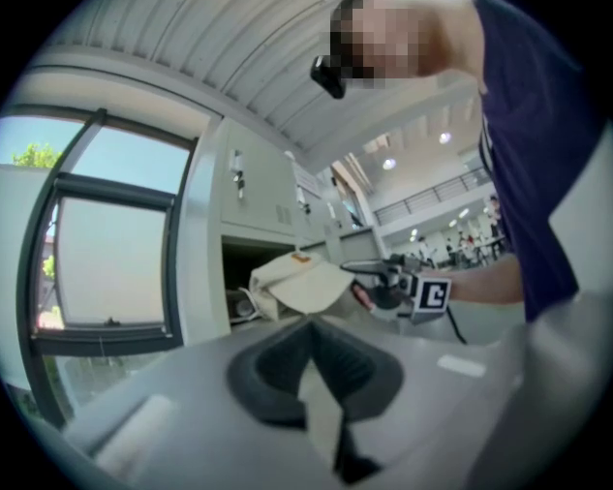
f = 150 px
The distance from the camera to the spot at pixel (405, 137) exceeds that to the spot at pixel (274, 125) by 2.47 m.
distance from the spot at pixel (401, 164) to the spot at pixel (177, 266) is roughly 7.36 m
The spot at pixel (401, 164) appears at a camera distance of 5.06 m.
